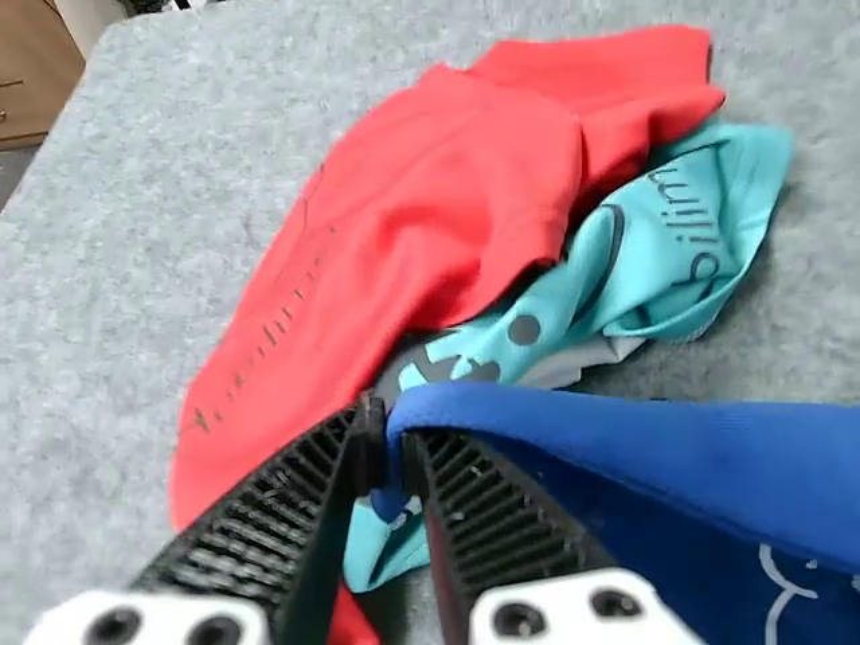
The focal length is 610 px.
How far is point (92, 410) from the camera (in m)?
0.299
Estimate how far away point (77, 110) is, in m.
0.474
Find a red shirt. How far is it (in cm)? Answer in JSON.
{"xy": [444, 202], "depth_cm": 18.9}
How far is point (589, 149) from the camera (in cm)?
18.8
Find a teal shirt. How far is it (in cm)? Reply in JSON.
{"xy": [659, 257], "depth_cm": 18.5}
